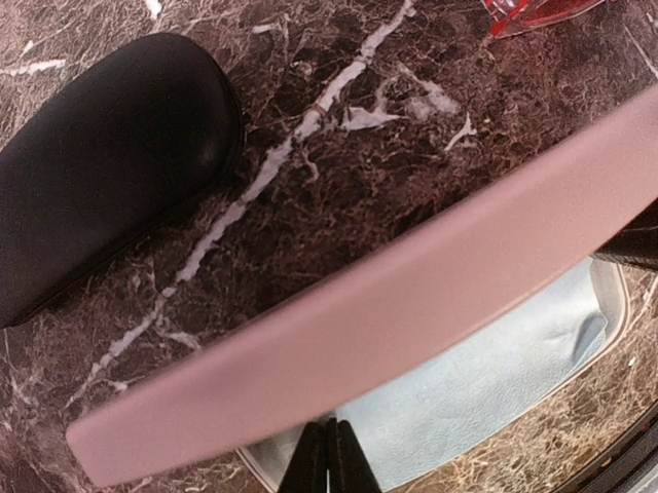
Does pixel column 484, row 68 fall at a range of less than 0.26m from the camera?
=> Yes
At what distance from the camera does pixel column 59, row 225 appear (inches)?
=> 3.8in
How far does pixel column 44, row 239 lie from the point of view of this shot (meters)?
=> 0.096m
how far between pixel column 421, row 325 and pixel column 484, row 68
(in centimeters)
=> 12.0cm
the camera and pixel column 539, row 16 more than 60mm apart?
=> Yes
